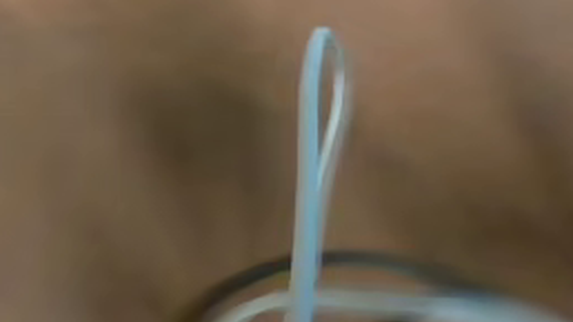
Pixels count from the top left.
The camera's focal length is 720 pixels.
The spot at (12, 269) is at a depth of 27.6 cm.
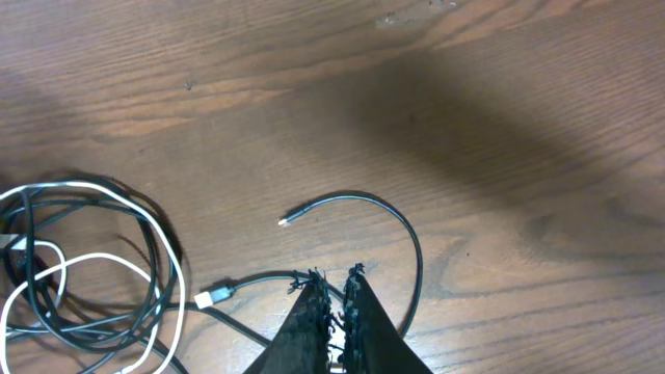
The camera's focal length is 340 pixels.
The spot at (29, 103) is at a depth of 34.9 cm.
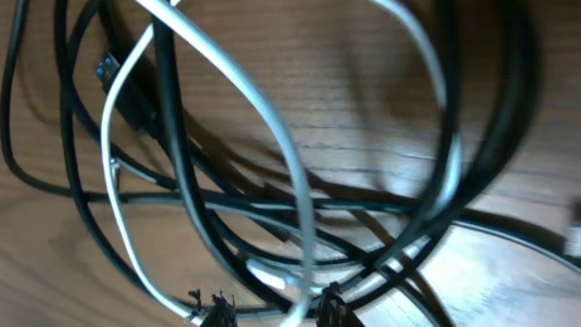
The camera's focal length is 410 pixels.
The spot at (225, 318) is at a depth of 8.1 cm.
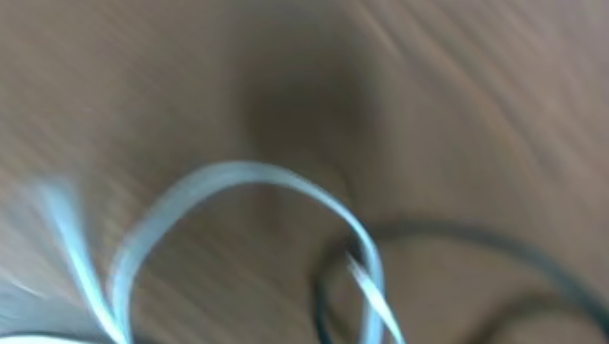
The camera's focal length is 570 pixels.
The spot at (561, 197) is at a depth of 30.6 cm.
